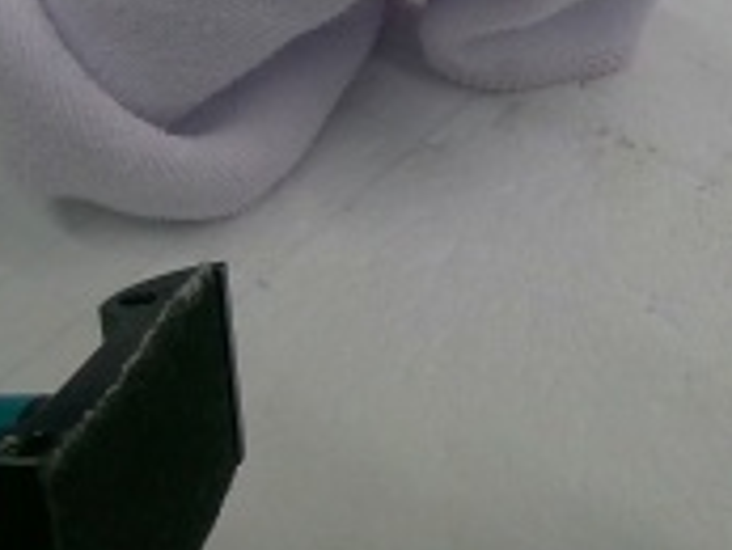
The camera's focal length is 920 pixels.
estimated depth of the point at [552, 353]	154 millimeters
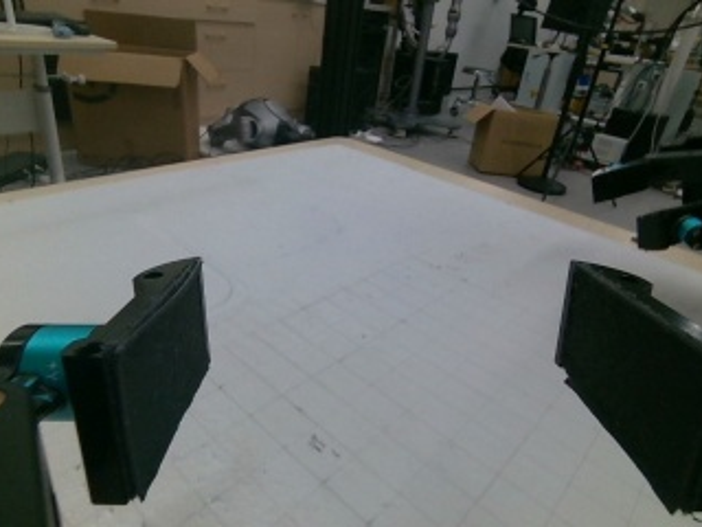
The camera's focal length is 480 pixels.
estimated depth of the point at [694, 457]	68 millimeters
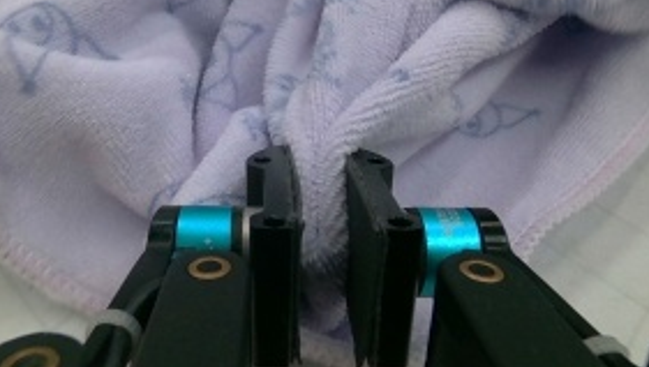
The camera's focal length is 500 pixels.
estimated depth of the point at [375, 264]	77 millimeters
